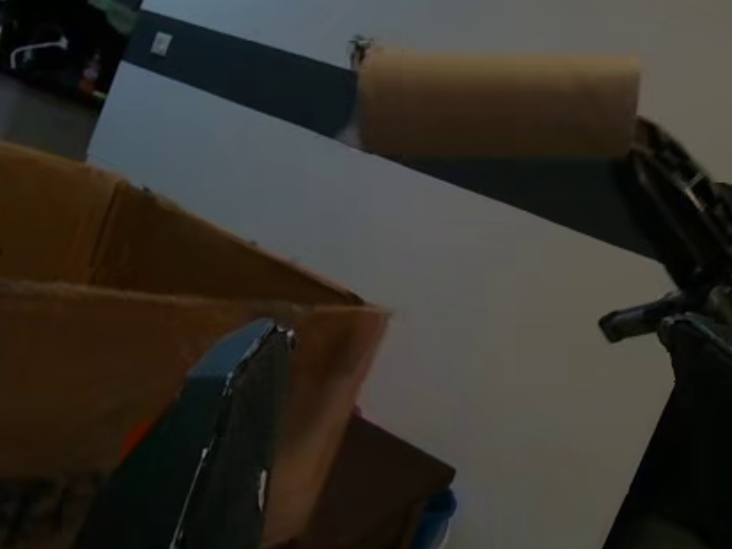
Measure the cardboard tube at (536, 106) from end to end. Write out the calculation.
True size ≈ 9.6 cm
Opposite edges: (360, 100), (635, 110)
Apparent size = √((635 − 360)² + (110 − 100)²) = 275 px
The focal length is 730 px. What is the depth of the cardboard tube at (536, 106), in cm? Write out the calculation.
Distance = focal length × true size ÷ apparent size = 730 × 9.6 ÷ 275 = 25.5 cm
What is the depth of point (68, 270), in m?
0.557
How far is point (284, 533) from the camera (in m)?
0.455
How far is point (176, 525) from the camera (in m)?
0.067
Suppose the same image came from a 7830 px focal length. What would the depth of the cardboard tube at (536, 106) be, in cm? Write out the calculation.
Distance = focal length × true size ÷ apparent size = 7830 × 9.6 ÷ 275 = 273.3 cm
